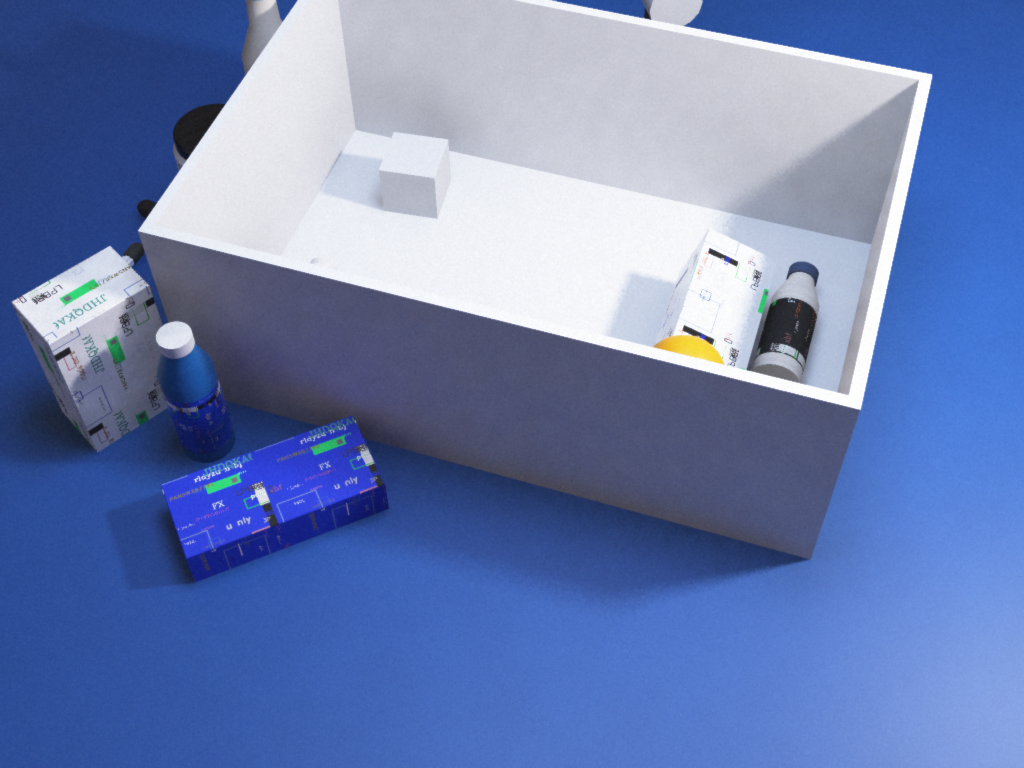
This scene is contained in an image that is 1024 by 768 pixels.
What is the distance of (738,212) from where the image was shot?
1411 mm

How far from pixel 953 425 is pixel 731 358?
0.23m

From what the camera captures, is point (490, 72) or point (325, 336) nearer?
point (325, 336)

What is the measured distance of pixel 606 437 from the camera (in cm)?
111.9

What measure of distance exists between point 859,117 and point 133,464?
0.76 metres

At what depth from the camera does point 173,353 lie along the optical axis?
111.8 cm

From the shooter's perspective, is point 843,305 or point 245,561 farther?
point 843,305

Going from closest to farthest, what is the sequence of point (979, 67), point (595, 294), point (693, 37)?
point (693, 37) < point (595, 294) < point (979, 67)

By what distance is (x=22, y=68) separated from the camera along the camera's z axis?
1.58 metres

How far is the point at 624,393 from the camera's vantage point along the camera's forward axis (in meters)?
1.06

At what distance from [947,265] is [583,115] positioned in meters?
0.41

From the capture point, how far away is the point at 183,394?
114.8cm

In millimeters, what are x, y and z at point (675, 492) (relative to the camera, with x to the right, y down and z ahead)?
(141, 94, 1149)

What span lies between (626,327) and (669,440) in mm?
249

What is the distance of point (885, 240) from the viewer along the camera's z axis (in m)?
1.09

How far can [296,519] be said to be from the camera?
1.15m

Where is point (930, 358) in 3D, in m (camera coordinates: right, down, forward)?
(0.407, -0.025, 1.297)
